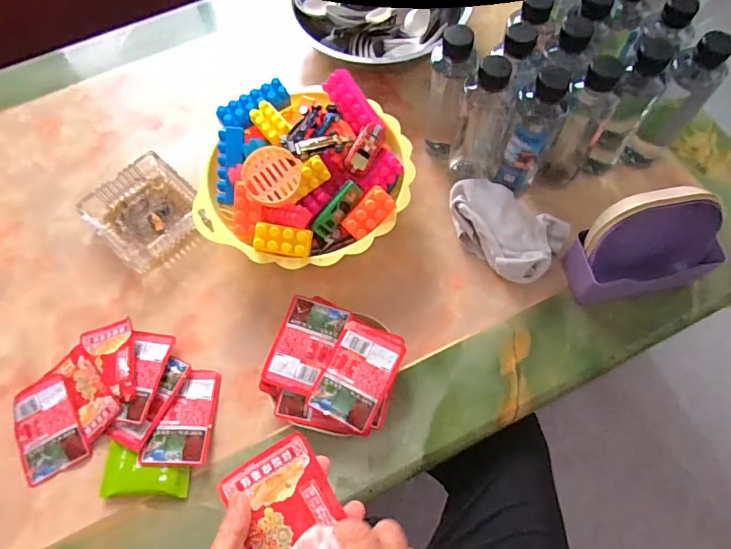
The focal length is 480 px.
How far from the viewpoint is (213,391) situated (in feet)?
1.738

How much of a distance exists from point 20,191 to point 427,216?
1.799 ft

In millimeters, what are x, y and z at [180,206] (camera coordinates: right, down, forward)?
(-240, -88, 626)

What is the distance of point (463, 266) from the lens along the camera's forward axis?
0.581 meters

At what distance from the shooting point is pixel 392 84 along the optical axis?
0.701 meters

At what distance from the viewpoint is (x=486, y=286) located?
567 mm

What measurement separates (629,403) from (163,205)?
92.1 cm

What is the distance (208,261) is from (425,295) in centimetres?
27.4

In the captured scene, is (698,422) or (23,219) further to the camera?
(698,422)

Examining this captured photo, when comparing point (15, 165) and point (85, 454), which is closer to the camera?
point (85, 454)

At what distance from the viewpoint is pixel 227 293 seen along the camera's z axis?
582mm

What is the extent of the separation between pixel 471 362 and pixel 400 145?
0.262m

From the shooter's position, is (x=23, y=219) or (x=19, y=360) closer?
(x=19, y=360)

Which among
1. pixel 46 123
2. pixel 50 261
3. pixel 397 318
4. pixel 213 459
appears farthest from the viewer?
pixel 46 123

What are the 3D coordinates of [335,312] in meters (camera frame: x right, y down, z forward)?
(-0.033, 0.042, 0.526)

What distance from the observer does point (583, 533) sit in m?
0.890

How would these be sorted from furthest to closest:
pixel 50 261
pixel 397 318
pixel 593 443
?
1. pixel 593 443
2. pixel 50 261
3. pixel 397 318

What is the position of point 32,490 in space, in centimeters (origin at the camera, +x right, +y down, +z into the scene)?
(-34.1, 22.1, 49.5)

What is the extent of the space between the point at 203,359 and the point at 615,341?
462 millimetres

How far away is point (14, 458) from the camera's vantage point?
0.504 meters

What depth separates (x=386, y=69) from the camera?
27.37 inches

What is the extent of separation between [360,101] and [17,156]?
0.484 m

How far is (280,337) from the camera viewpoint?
1.697 feet
